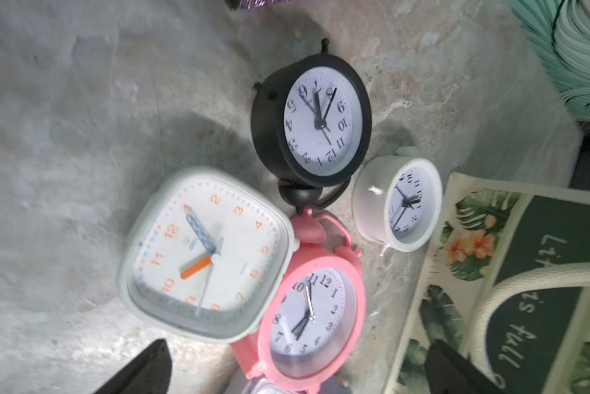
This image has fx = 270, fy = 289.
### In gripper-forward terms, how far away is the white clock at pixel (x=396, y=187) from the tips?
around 16.8 centimetres

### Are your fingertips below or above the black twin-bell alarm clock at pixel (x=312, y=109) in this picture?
below

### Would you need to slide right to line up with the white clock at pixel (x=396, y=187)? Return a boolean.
true

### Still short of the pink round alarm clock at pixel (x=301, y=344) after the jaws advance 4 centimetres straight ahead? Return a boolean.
true

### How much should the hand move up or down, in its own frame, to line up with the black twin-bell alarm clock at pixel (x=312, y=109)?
5.3 centimetres up

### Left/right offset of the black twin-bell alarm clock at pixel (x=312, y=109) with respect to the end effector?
1.0 centimetres to the right

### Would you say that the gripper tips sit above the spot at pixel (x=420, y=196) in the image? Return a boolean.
false

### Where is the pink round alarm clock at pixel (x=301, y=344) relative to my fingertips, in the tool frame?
0.3 centimetres to the right, 11.7 centimetres down, 8.6 centimetres forward

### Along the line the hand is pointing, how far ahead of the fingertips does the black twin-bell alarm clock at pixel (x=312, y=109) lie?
around 13.8 centimetres

